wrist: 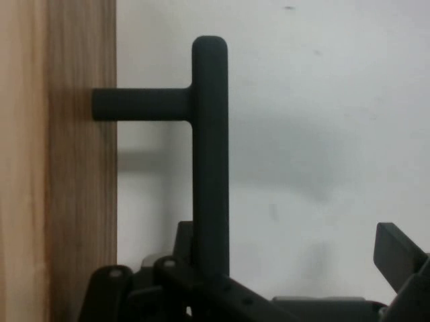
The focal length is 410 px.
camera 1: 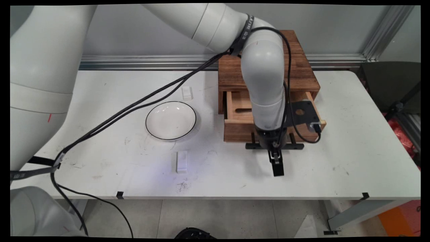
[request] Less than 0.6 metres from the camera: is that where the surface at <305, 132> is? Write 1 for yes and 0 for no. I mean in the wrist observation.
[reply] 1
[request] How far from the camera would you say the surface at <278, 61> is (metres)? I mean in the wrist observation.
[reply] 0.255 metres
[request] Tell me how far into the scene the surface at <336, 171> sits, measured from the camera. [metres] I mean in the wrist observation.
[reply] 0.255 metres
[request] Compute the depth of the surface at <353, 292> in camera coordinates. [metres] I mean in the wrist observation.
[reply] 0.255 metres
